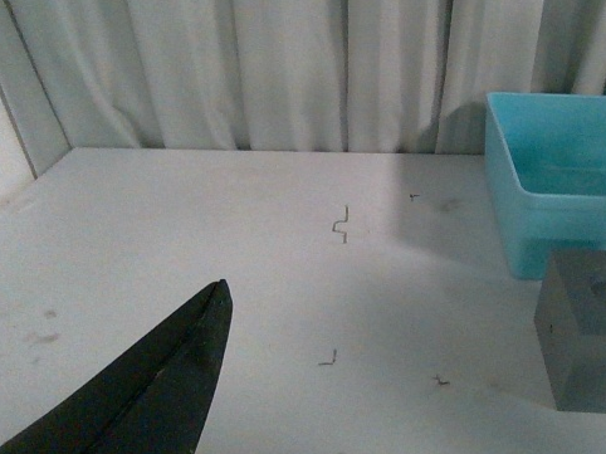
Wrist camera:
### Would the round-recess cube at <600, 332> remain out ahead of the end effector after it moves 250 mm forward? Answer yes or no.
No

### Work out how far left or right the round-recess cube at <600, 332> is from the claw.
Roughly 13.4 cm to the right for the round-recess cube at <600, 332>.

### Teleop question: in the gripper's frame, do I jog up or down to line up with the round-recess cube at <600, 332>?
In the end effector's frame, pointing straight at the round-recess cube at <600, 332> requires the gripper to move down.

